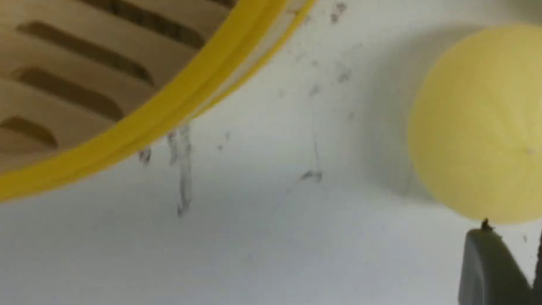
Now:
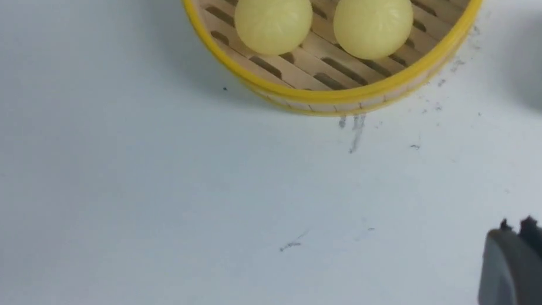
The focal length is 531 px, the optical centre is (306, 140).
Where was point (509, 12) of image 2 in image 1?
out of view
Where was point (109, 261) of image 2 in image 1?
out of view
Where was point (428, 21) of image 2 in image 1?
out of view
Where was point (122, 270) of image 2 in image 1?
out of view
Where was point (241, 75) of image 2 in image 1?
out of view
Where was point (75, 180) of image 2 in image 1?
out of view
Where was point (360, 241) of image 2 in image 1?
out of view
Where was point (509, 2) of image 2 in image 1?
out of view
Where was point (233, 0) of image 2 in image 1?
out of view
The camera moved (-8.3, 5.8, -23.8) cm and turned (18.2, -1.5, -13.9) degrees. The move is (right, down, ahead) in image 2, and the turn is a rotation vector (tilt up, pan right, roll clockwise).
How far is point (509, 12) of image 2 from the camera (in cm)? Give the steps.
Same point in image 1: out of view, so can't triangulate
Depth ≈ 41.7 cm
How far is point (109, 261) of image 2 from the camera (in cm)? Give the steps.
Same point in image 1: out of view, so can't triangulate
Depth ≈ 43.7 cm
